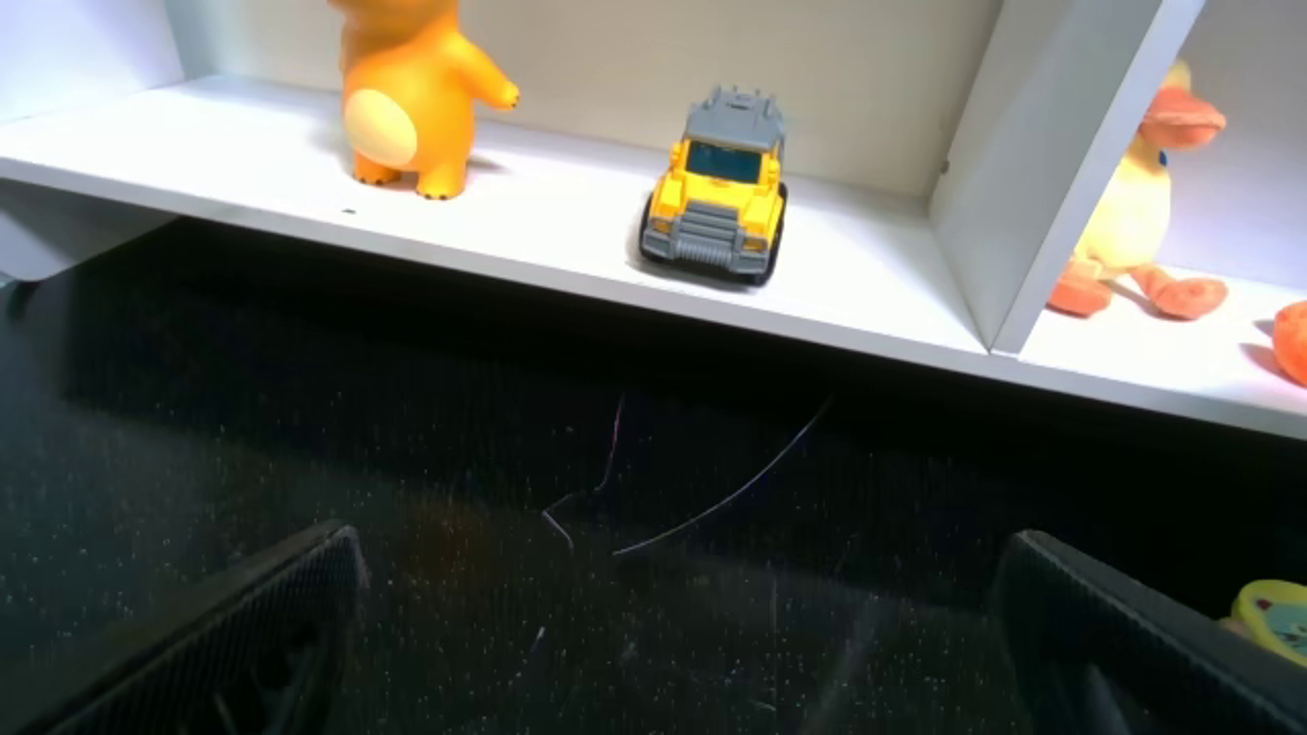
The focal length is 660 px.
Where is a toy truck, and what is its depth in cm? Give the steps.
Position in the image: (719, 184)
Endpoints: (669, 167), (785, 198)
Span in pixels = √((785 − 669)² + (198 − 167)²) = 120 px
True span ≈ 5.3 cm
Distance from the camera = focal length × true span ÷ span in pixels = 660 × 5.3 ÷ 120 = 29.1 cm
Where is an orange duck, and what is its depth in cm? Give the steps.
Position in the image: (409, 103)
Endpoints: (343, 105), (516, 85)
Span in pixels = √((516 − 343)² + (105 − 85)²) = 174 px
True span ≈ 8.3 cm
Distance from the camera = focal length × true span ÷ span in pixels = 660 × 8.3 ÷ 174 = 31.5 cm
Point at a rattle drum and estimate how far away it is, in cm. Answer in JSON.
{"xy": [1273, 609], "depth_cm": 29.8}
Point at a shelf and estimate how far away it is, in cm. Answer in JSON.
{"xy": [511, 233], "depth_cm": 32.2}
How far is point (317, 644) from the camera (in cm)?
8.9
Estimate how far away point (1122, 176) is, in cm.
31.9
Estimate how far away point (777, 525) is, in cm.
31.7
